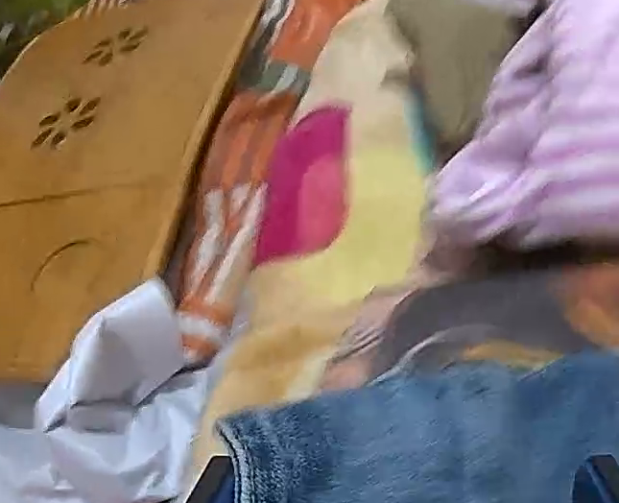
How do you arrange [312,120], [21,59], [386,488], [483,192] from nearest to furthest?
[386,488]
[483,192]
[312,120]
[21,59]

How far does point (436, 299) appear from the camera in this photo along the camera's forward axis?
230 millimetres

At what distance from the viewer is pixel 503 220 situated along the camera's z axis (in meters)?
0.243

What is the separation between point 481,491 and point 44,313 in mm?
355

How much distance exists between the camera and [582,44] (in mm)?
233

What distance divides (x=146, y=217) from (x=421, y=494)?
349 millimetres

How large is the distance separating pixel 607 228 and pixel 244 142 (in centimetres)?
35.4

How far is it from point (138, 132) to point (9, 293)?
175 mm

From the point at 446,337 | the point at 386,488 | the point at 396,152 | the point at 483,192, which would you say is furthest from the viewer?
the point at 396,152

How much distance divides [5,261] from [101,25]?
1.280 ft

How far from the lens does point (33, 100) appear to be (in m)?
0.592

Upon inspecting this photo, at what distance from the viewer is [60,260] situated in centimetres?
41.5

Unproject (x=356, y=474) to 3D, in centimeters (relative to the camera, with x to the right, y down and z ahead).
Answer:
(0.9, 4.6, 11.6)

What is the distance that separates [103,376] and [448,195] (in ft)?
0.669

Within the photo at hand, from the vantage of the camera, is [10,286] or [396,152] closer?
[396,152]

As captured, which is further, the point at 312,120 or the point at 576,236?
the point at 312,120

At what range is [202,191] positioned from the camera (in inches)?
18.92

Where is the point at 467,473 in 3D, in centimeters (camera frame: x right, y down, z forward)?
(3.3, 4.7, 11.5)

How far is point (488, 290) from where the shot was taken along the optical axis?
229mm

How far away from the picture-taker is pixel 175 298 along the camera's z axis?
1.381 ft

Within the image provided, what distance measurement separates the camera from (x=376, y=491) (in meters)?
0.114

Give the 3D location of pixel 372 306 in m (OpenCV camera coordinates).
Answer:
(0.025, 0.022, 0.234)

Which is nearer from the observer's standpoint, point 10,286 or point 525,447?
point 525,447
